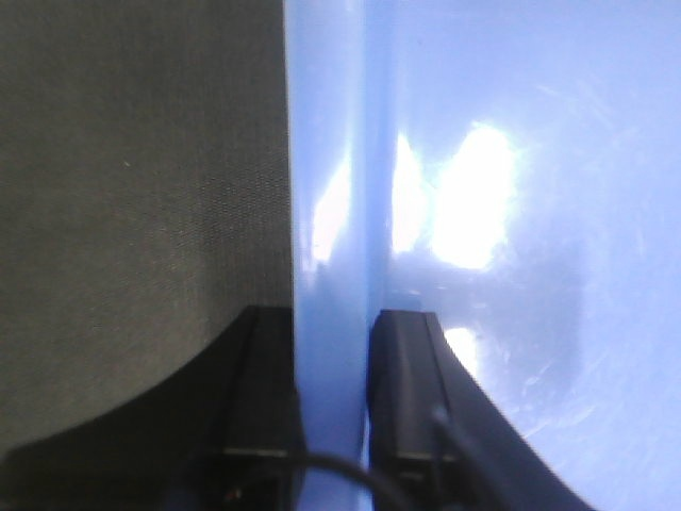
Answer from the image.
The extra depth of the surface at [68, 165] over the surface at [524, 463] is 17.8 cm.
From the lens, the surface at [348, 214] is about 9.6 cm away.
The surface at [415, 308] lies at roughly 14.7 cm from the camera.
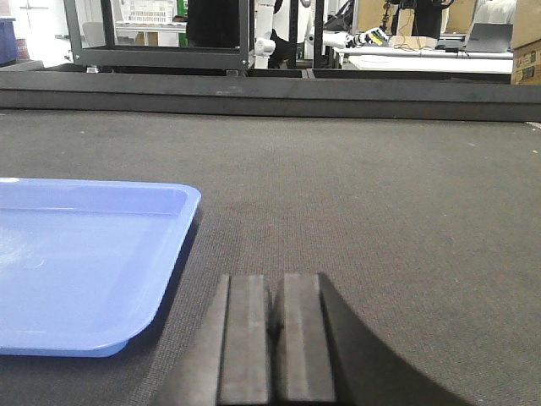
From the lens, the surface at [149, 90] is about 91.7 cm away.
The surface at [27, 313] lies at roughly 32.7 cm from the camera.
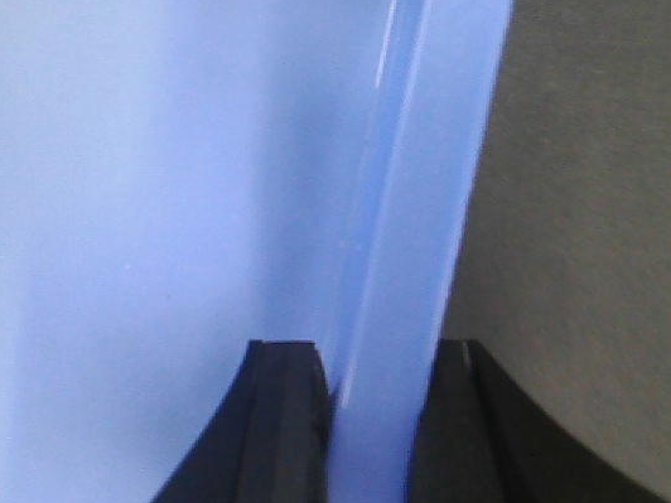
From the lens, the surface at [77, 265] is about 17.9 cm away.
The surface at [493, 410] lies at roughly 8.9 cm from the camera.
